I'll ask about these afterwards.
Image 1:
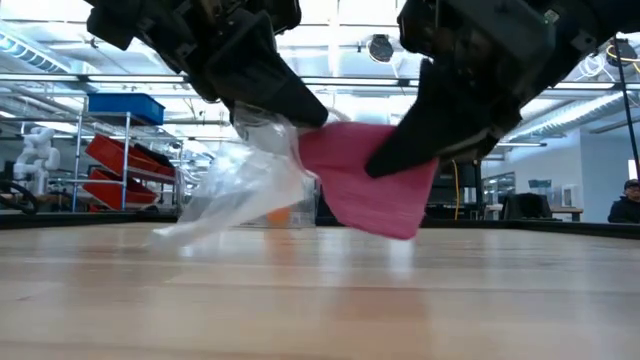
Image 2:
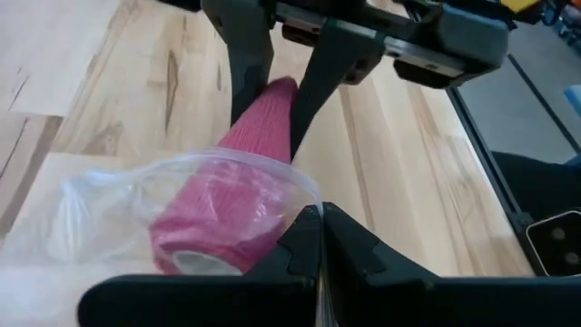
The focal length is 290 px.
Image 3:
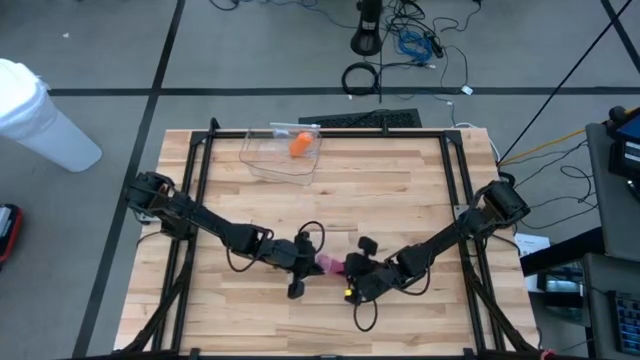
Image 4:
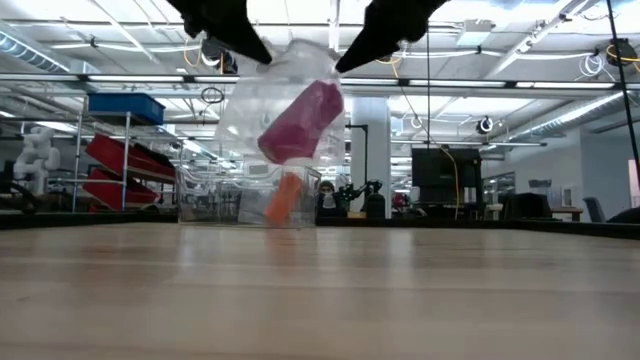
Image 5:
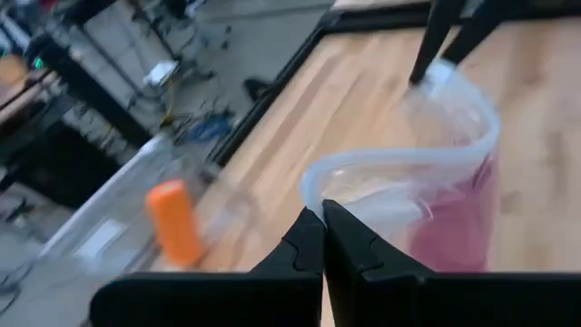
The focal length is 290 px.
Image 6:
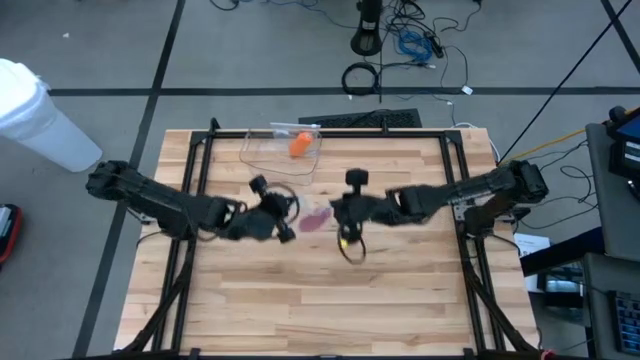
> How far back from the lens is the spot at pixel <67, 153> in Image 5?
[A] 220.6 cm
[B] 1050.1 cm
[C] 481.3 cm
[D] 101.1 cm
A
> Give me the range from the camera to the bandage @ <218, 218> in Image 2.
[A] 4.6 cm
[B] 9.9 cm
B
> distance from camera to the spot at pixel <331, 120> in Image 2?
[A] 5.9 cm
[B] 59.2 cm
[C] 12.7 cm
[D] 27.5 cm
D
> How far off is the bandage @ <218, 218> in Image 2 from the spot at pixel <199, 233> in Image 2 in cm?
0.8 cm
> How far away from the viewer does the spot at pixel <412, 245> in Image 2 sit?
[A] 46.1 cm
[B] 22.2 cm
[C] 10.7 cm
B
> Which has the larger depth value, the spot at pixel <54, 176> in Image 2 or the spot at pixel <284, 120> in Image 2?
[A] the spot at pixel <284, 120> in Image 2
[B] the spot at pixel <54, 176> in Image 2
B
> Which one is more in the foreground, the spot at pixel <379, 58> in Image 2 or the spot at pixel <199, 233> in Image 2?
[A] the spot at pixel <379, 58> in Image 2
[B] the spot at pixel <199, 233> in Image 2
B
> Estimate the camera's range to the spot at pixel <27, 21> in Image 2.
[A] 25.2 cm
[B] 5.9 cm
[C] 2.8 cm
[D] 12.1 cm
A
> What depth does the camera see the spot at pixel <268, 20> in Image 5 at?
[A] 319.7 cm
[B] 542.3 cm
A
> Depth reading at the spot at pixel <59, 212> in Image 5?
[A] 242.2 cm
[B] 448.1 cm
A
